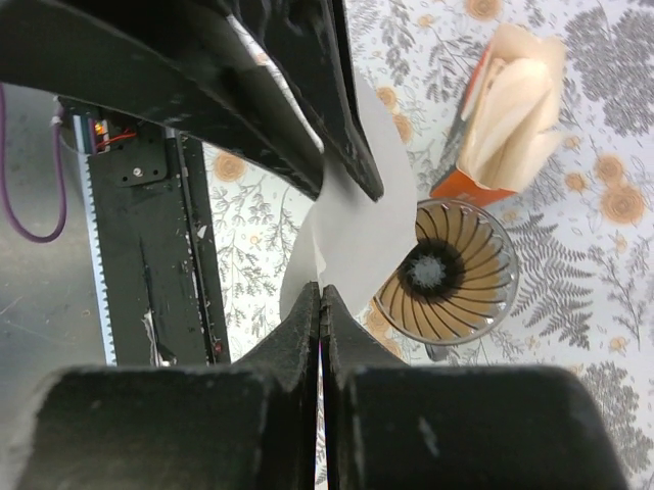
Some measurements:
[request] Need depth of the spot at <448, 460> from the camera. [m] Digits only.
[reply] 0.03
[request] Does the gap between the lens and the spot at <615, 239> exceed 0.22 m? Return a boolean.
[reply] True
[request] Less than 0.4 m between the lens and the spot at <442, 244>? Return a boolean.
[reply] True
